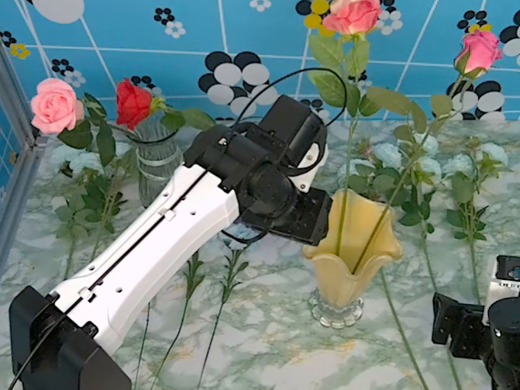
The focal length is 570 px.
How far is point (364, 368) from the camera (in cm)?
90.7
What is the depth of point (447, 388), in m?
0.877
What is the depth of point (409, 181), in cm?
108.6
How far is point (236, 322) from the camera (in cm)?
95.5
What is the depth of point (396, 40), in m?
1.094
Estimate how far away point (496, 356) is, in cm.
64.9
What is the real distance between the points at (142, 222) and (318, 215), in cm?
25.0
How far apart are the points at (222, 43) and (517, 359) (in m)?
0.760
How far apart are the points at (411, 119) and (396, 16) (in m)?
0.363
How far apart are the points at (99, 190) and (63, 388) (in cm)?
65.1
